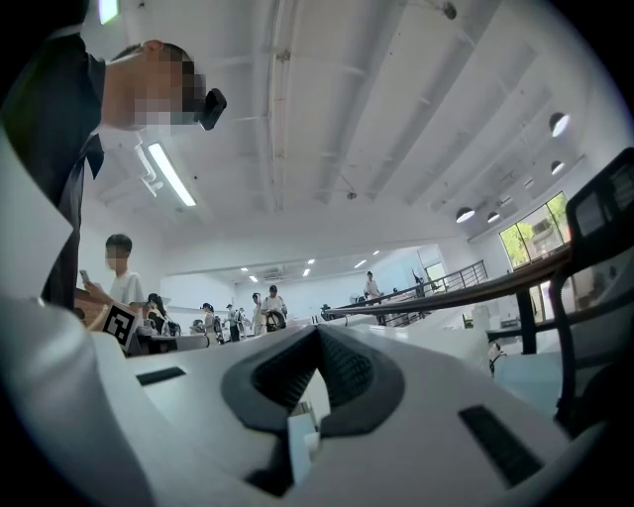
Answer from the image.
Please report the distance between the lens and the surface at x=320, y=166. Answer in metres. 2.71m.
Which object lies further away from the lens, the surface at x=219, y=188 or the surface at x=427, y=172? The surface at x=427, y=172.
am i right that the surface at x=254, y=147 is further from camera than the surface at x=268, y=320 Yes.
Checking: how far is the surface at x=374, y=158 from my camera right now (metres)? 2.77m.
Camera distance of the surface at x=277, y=280 (metres)? 4.93m.
